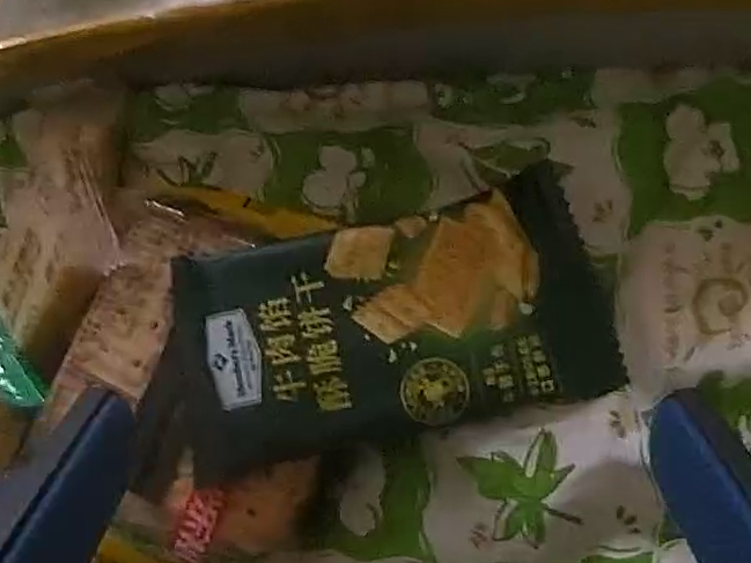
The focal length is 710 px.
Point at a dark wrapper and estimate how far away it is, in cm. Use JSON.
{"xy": [468, 310], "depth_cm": 14.8}
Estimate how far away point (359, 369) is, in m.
0.144
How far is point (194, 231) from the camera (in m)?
0.169
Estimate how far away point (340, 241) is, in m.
0.153
